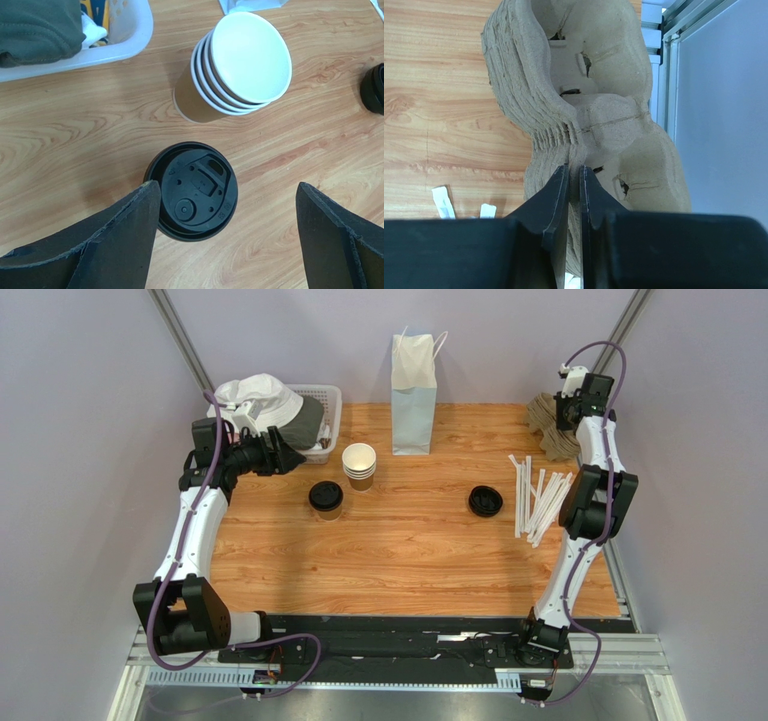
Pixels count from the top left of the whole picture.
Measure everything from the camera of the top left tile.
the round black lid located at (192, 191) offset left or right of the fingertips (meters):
left: 0.03
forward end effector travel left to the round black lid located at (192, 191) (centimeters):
7
